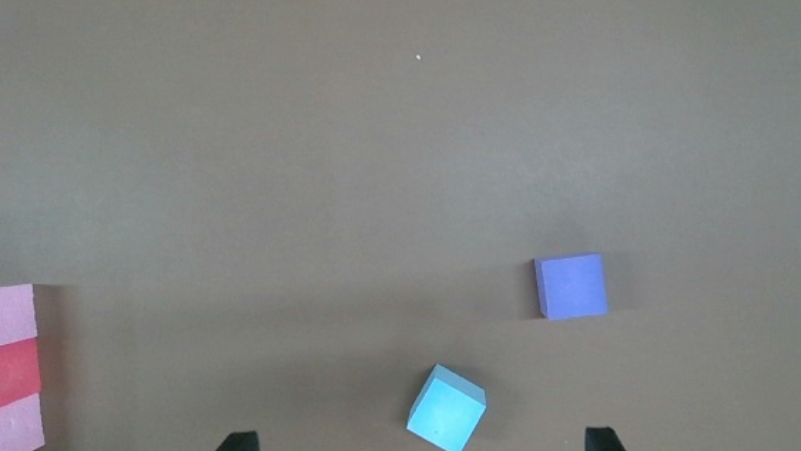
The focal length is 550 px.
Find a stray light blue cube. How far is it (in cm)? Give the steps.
Location: (448, 410)
Edges: (429, 442), (465, 378)
Apparent size = sqrt((465 - 429)^2 + (442 - 378)^2) = 73 px
Physical size ≈ 7.2 cm
Depth = focal length * physical size / apparent size = 550 * 7.2 / 73 = 54.2 cm
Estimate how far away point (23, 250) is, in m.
0.606
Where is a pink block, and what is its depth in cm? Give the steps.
Location: (17, 299)
Edges: (18, 286), (18, 340)
Apparent size = 340 - 286 = 54 px
Physical size ≈ 5.8 cm
Depth = focal length * physical size / apparent size = 550 * 5.8 / 54 = 59.1 cm
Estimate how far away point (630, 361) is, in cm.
60.6
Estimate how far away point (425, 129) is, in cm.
60.2
